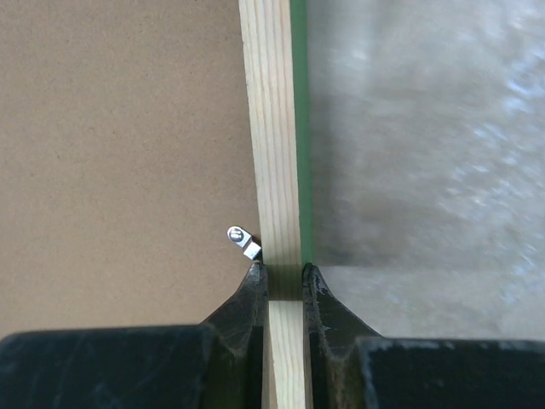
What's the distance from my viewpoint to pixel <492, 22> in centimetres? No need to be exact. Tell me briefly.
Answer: Depth: 10 centimeters.
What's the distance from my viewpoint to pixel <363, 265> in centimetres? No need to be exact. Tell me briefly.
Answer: Depth: 15 centimeters.
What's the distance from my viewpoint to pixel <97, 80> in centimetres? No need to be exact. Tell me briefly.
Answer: Depth: 15 centimeters.
